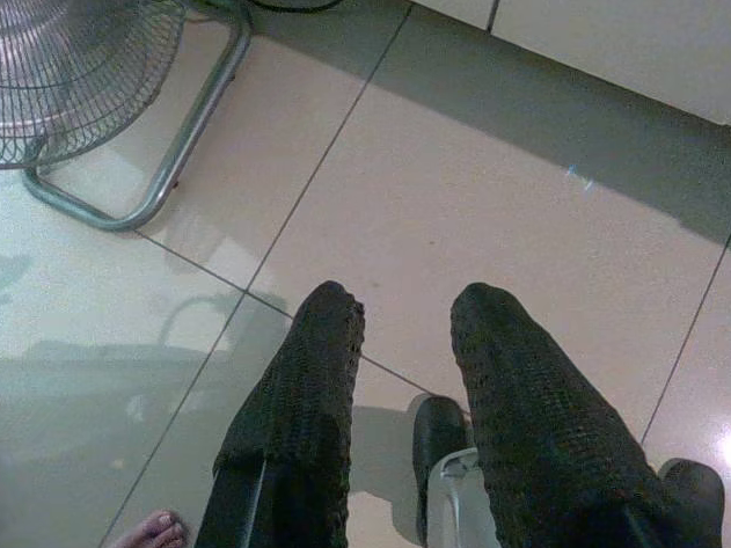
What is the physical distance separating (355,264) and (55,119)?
0.404 metres

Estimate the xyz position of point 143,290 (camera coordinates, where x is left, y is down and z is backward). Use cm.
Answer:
(33.2, 2.5, -69.8)

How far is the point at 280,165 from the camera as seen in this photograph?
0.713 metres

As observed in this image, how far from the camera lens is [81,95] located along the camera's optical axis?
0.543 metres

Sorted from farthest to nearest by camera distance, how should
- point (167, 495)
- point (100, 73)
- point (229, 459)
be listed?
1. point (167, 495)
2. point (100, 73)
3. point (229, 459)

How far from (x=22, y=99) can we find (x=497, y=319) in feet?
2.044

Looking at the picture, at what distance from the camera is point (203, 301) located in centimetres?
68.5

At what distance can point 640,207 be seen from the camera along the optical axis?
64.1 centimetres

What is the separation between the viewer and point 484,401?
3.04 inches

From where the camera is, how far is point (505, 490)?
0.220 feet

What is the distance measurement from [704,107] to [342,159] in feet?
1.567

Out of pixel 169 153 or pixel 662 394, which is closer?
pixel 662 394

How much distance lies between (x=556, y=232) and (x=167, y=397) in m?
0.598

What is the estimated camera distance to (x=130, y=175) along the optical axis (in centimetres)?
73.4

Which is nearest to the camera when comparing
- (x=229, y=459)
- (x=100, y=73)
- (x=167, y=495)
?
(x=229, y=459)

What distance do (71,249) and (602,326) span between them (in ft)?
2.577

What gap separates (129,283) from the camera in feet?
2.304

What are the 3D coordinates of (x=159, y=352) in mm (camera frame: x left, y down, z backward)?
(300, 115, -680)

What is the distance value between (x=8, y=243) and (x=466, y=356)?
2.870 feet

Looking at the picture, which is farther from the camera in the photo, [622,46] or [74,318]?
[74,318]

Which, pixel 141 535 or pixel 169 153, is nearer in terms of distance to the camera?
pixel 141 535

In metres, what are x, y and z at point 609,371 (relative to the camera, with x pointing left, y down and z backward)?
(-0.321, 0.128, -0.610)

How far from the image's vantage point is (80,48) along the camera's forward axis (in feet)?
1.714
